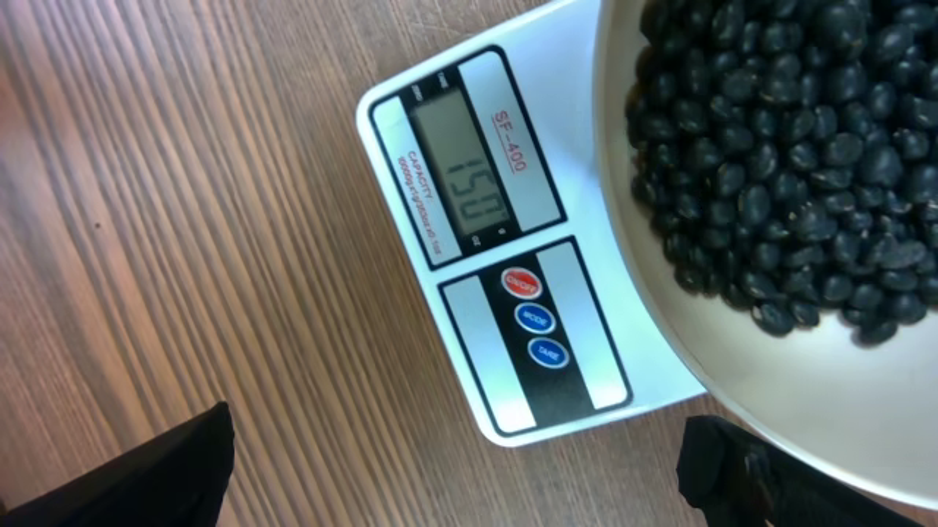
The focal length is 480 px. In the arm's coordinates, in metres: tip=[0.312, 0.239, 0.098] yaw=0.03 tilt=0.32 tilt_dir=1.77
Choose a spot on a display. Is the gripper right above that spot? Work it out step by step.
Display: pixel (455, 148)
Where the gripper would land: (477, 326)
Error right in the image ≈ -0.008 m
Error up in the image ≈ 0.067 m
Image right, in the arm's axes = (cos(yaw), sin(yaw)) = (cos(0.03), sin(0.03)) = (1.000, 0.030)
Image up, in the arm's axes = (-sin(yaw), cos(yaw)) = (-0.030, 1.000)
Move = error right * image right + error up * image up = -0.008 * (1.000, 0.030) + 0.067 * (-0.030, 1.000) = (-0.010, 0.067) m
Target = tip + move = (0.312, 0.239) + (-0.010, 0.067) = (0.302, 0.306) m
Distance to move = sqrt((-0.010)^2 + 0.067^2) = 0.068 m
Lined up (within 0.02 m)? 0.068 >= 0.02, so no
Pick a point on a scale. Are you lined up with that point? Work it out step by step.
Scale: pixel (477, 123)
Where the gripper would land: (477, 326)
Error right in the image ≈ 0.000 m
Error up in the image ≈ 0.076 m
Image right, in the arm's axes = (cos(yaw), sin(yaw)) = (cos(0.03), sin(0.03)) = (1.000, 0.030)
Image up, in the arm's axes = (-sin(yaw), cos(yaw)) = (-0.030, 1.000)
Move = error right * image right + error up * image up = 0.000 * (1.000, 0.030) + 0.076 * (-0.030, 1.000) = (-0.002, 0.076) m
Target = tip + move = (0.312, 0.239) + (-0.002, 0.076) = (0.310, 0.315) m
Distance to move = sqrt((-0.002)^2 + 0.076^2) = 0.076 m
Lined up (within 0.02 m)? 0.076 >= 0.02, so no
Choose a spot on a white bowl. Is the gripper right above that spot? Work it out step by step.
White bowl: pixel (836, 397)
Where the gripper would land: (477, 326)
Error right in the image ≈ 0.097 m
Error up in the image ≈ -0.004 m
Image right, in the arm's axes = (cos(yaw), sin(yaw)) = (cos(0.03), sin(0.03)) = (1.000, 0.030)
Image up, in the arm's axes = (-sin(yaw), cos(yaw)) = (-0.030, 1.000)
Move = error right * image right + error up * image up = 0.097 * (1.000, 0.030) + (-0.004) * (-0.030, 1.000) = (0.097, -0.001) m
Target = tip + move = (0.312, 0.239) + (0.097, -0.001) = (0.409, 0.238) m
Distance to move = sqrt(0.097^2 + (-0.001)^2) = 0.097 m
Lined up (within 0.02 m)? 0.097 >= 0.02, so no
